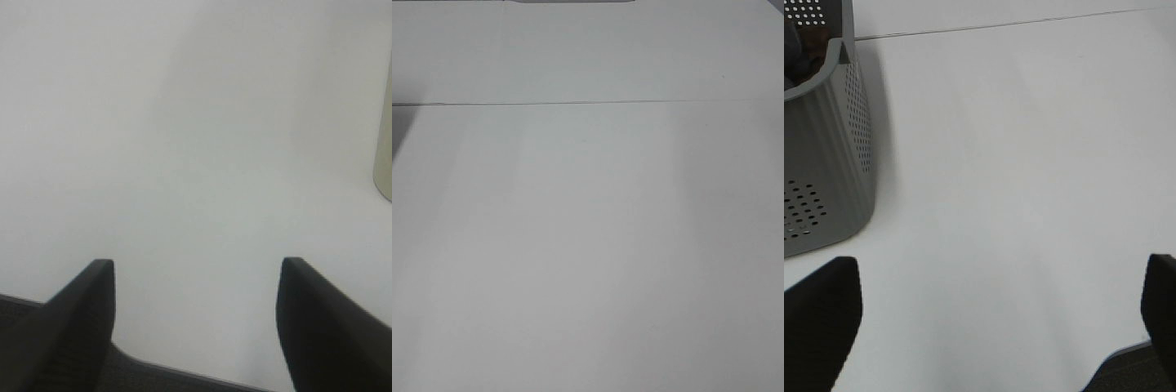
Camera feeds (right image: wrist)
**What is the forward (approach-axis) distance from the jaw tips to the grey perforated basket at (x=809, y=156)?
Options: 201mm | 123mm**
201mm

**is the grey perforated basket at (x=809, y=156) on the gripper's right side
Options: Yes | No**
No

